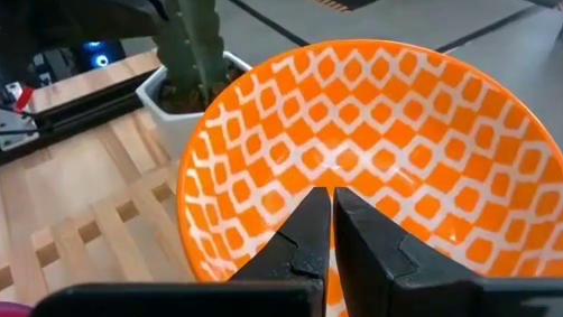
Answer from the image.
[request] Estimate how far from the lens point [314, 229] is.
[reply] 3 in
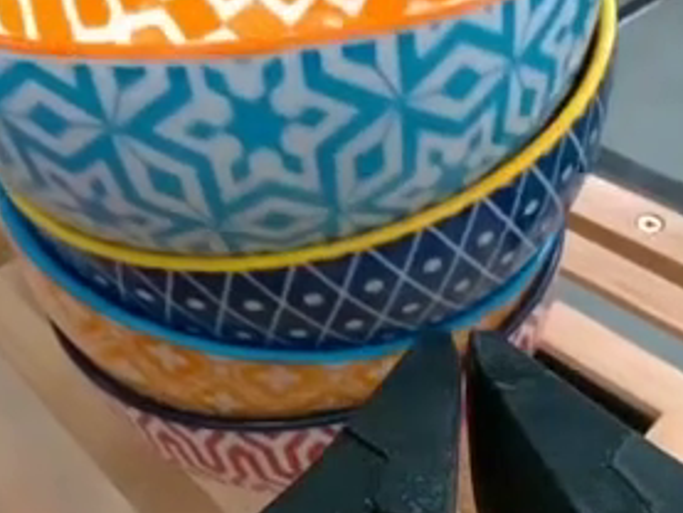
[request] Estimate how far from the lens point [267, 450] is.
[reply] 5 in
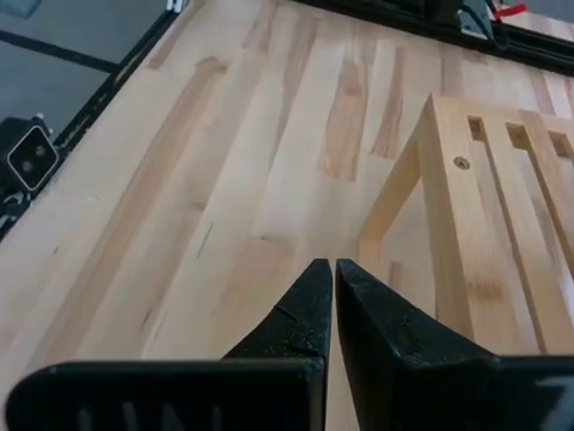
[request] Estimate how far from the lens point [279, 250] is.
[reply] 14 in
